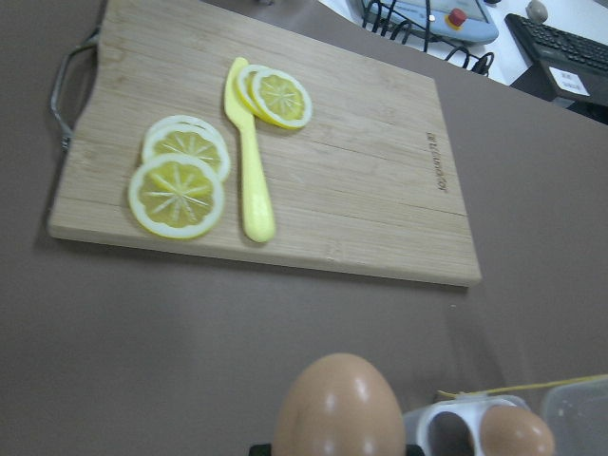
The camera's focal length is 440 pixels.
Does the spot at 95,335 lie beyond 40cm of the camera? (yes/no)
no
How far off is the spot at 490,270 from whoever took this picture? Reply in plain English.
Approximately 41.3cm.
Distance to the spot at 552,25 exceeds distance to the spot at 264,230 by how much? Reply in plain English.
Just about 71.0cm.
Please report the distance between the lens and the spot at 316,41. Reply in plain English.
It's 43.2cm away.
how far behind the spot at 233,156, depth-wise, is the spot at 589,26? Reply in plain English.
Approximately 79.2cm.
